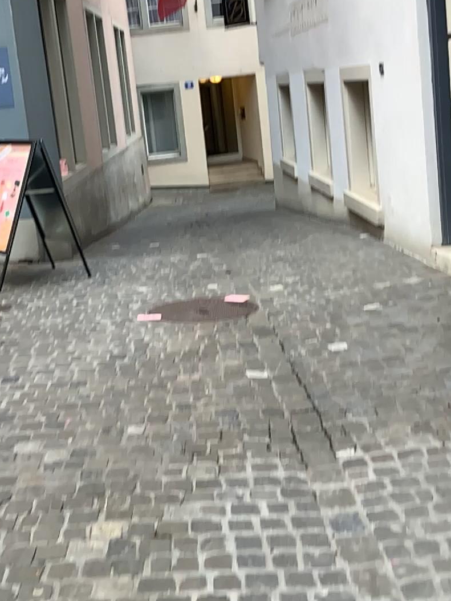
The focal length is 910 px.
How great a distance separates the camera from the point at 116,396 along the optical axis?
168 inches

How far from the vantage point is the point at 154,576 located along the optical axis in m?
2.78

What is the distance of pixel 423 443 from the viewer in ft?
11.6

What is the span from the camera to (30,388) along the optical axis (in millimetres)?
4437

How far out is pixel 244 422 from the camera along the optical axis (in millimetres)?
3900

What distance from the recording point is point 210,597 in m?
2.67

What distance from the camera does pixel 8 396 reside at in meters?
4.32

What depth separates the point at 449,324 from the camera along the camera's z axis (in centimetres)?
487

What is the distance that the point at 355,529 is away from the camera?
301cm
